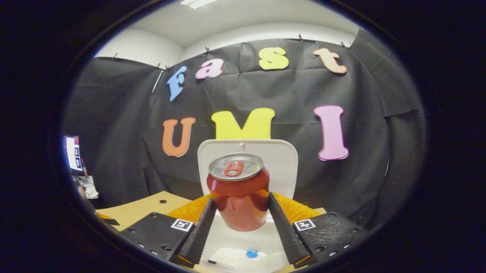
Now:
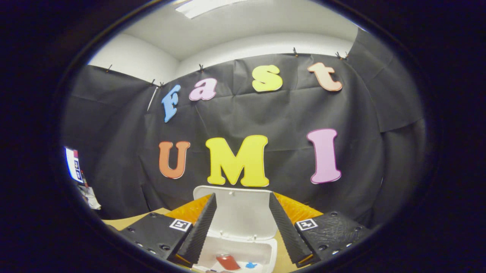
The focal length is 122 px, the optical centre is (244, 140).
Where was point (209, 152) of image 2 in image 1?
[214, 126]
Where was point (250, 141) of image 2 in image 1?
[257, 113]
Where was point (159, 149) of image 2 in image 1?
[163, 127]
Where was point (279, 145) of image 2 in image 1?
[286, 119]
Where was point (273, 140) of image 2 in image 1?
[280, 114]
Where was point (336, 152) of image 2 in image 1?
[343, 130]
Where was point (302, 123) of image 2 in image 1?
[309, 99]
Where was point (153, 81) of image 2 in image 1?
[159, 65]
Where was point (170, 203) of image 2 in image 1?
[172, 184]
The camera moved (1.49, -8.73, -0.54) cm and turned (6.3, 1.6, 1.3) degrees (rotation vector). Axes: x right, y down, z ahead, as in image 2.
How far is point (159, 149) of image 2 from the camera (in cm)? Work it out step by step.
Match in image 1: (163, 127)
Lens distortion: too large to triangulate
Estimated depth ≈ 78.8 cm
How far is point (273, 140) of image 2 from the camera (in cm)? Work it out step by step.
Match in image 1: (280, 114)
Lens distortion: too large to triangulate
Estimated depth ≈ 59.2 cm
